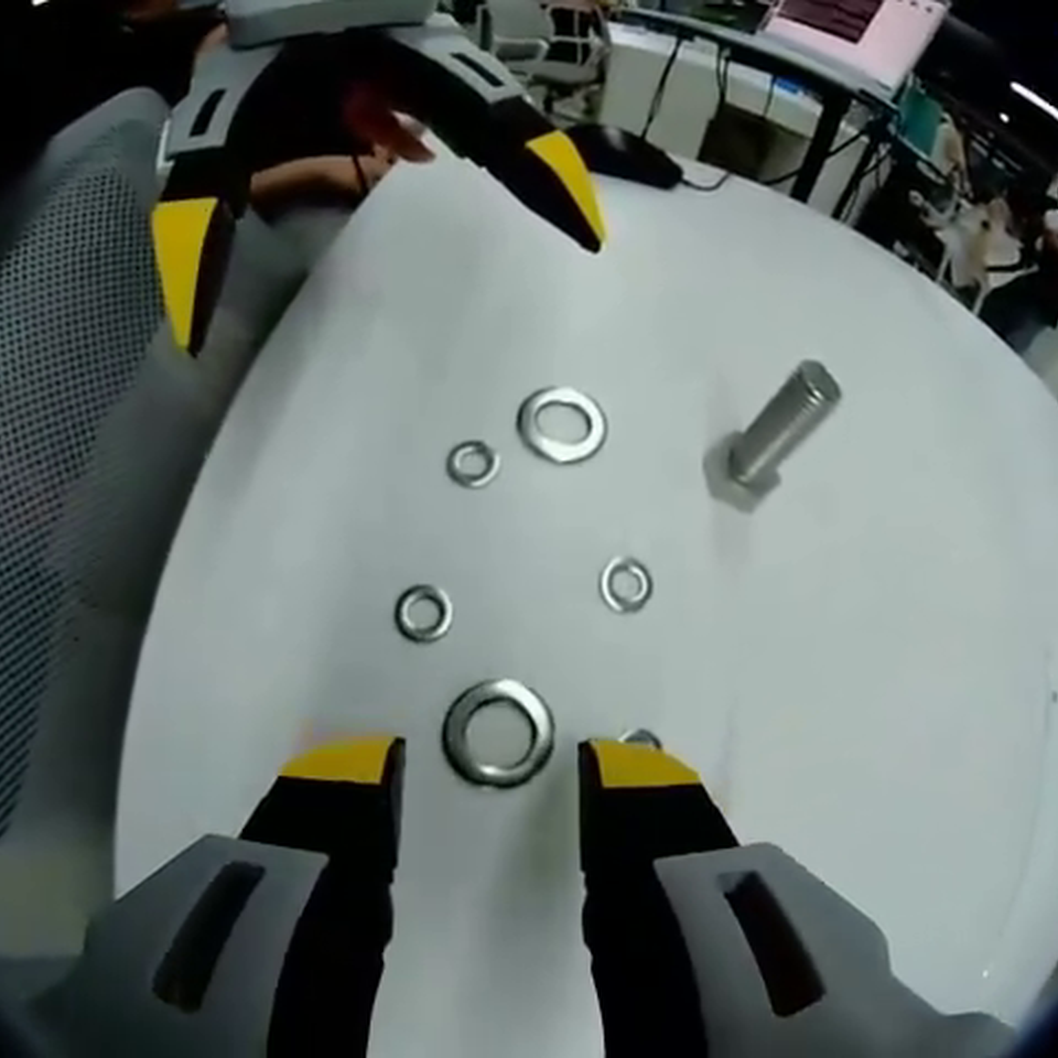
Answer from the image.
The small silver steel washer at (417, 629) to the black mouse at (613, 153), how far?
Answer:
Roughly 36.6 cm
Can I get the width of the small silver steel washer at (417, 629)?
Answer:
Roughly 1.8 cm
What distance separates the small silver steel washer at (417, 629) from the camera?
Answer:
Roughly 15.1 cm
